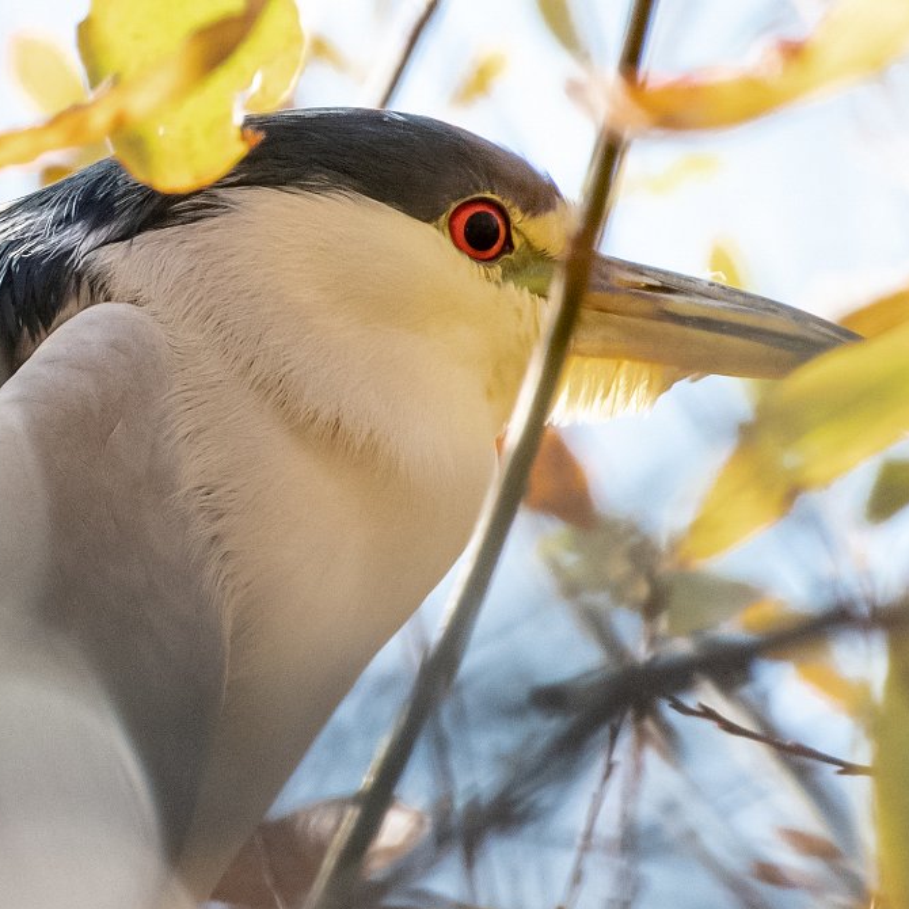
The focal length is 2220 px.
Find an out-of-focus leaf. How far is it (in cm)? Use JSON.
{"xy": [304, 852], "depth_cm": 54.3}
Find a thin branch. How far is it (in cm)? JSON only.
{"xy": [779, 744], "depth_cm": 48.4}
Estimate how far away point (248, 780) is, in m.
0.663
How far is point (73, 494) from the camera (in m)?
0.588
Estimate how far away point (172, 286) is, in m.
0.657
